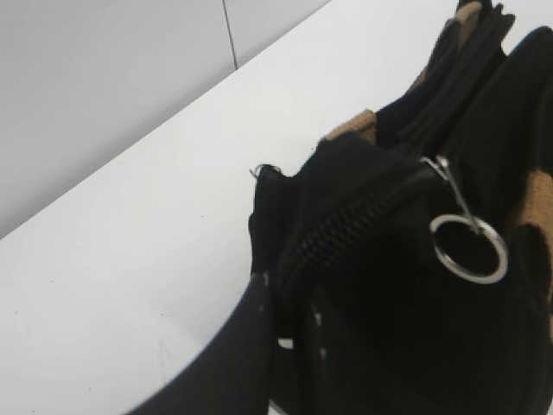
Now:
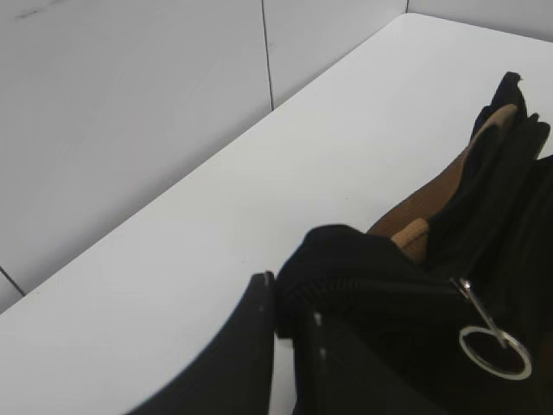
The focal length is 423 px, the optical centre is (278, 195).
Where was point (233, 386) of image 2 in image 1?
on the gripper
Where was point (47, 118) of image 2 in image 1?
out of view
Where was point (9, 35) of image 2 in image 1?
out of view
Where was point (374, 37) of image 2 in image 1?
out of view
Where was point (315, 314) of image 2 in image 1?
on the gripper
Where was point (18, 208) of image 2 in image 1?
out of view
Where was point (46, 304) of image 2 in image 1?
out of view
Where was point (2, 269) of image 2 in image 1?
out of view
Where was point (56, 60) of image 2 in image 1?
out of view
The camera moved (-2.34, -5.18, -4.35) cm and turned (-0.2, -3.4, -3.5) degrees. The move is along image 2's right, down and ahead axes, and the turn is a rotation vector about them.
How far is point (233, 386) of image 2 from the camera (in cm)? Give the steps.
In image 1: it moves with the camera, so can't triangulate
Depth ≈ 6.8 cm
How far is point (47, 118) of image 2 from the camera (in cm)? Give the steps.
In image 1: out of view, so can't triangulate
Depth ≈ 35.5 cm
